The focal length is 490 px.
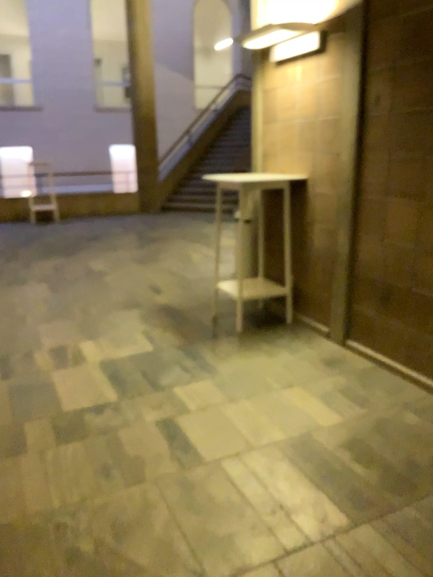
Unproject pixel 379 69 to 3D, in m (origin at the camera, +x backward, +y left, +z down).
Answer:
(-2.94, -0.98, -1.27)

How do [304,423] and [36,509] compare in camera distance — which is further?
[304,423]

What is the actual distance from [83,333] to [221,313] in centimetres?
115

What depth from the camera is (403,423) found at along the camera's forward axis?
2498 mm

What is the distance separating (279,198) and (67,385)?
7.42 feet

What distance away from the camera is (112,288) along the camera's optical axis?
4906 mm

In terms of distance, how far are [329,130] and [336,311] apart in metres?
1.28

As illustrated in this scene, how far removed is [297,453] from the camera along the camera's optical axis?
2279mm

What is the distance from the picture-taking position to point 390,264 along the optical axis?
119 inches

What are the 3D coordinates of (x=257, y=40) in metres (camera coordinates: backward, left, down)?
(-3.48, -0.29, -1.72)

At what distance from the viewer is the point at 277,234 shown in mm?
4188

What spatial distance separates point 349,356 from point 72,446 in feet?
6.29

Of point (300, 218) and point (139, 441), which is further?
point (300, 218)

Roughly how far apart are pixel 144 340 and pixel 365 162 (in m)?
1.97

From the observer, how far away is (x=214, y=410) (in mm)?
2668

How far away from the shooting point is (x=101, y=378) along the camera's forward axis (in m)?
3.03

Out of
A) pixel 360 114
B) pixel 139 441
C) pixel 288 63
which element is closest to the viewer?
pixel 139 441

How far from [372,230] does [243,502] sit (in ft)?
6.37

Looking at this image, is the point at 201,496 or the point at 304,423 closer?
the point at 201,496

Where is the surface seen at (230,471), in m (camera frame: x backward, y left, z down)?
(-2.16, -0.06, 0.83)

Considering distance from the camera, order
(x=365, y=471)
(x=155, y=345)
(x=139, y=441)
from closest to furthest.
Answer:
1. (x=365, y=471)
2. (x=139, y=441)
3. (x=155, y=345)

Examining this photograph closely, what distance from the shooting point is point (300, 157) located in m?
3.81

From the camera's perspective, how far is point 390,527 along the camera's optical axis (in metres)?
1.83
